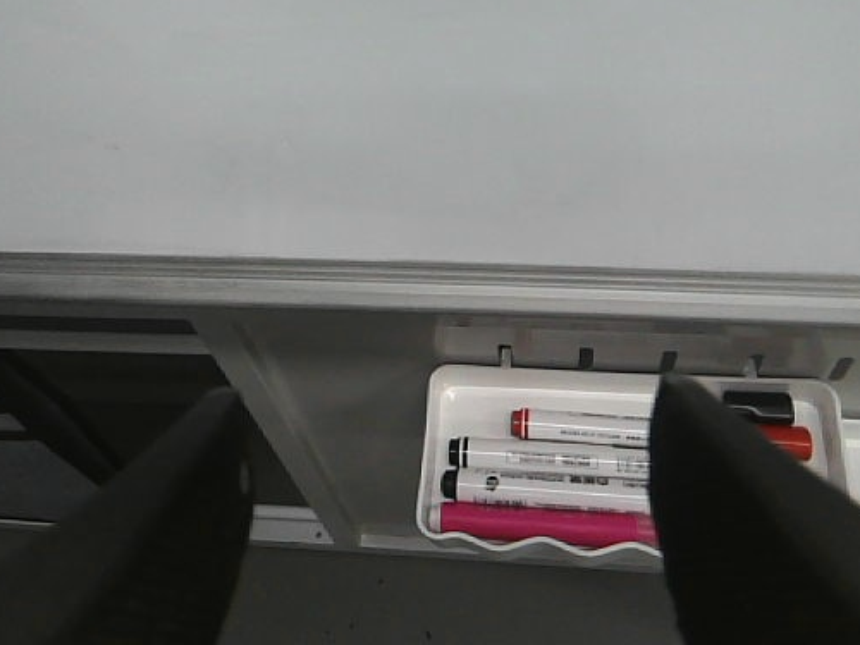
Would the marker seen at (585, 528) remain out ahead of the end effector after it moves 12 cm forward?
Yes
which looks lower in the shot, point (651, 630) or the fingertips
Point (651, 630)
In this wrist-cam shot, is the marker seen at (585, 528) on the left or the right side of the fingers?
Right
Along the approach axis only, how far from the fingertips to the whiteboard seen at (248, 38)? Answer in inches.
7.4 in
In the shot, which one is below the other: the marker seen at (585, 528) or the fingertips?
The marker seen at (585, 528)
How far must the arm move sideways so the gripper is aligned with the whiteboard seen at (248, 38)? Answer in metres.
Left by 0.066 m
